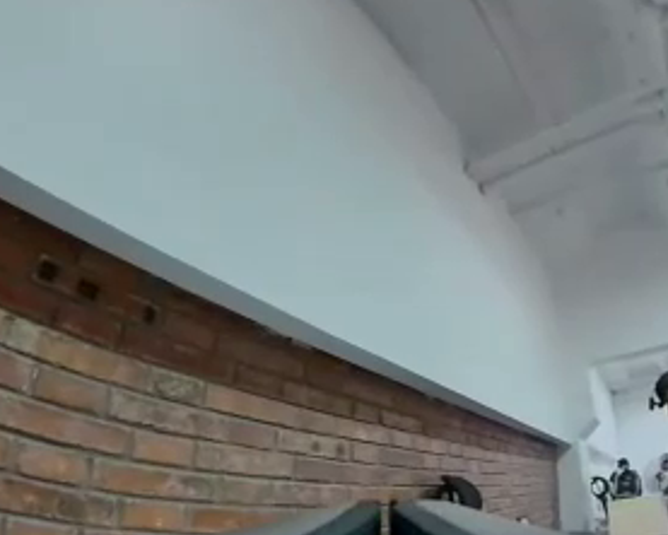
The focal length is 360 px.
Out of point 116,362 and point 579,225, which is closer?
point 116,362

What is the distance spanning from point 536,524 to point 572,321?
5.973ft

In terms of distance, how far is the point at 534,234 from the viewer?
9.448ft

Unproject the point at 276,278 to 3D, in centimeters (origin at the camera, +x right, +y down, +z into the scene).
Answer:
(-11.4, 2.0, 71.5)

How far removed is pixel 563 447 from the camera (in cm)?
223.9

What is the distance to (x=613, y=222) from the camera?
8.702ft

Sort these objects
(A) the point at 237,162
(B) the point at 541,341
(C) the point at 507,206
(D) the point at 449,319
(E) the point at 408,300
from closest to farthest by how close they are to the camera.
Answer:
(A) the point at 237,162
(E) the point at 408,300
(D) the point at 449,319
(B) the point at 541,341
(C) the point at 507,206

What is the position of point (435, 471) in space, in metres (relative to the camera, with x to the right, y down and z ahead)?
(0.343, 0.706, 1.095)

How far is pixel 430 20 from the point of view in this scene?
1643mm

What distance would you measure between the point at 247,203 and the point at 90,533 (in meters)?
0.642

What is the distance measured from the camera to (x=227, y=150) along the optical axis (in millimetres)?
736

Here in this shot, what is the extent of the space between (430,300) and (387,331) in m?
0.309

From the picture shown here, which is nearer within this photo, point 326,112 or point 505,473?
point 326,112

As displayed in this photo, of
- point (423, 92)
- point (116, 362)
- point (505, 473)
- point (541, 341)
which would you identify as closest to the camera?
point (116, 362)

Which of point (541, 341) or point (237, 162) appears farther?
point (541, 341)

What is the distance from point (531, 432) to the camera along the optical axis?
1791 millimetres

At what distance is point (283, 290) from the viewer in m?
0.718

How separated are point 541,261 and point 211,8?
128.35 inches

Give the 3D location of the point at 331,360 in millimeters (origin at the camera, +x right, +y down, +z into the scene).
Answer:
(-9, 246, 940)

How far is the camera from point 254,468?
668mm

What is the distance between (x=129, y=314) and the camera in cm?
61.5

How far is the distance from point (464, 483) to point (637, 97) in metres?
1.938

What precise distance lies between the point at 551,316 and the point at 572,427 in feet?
3.106
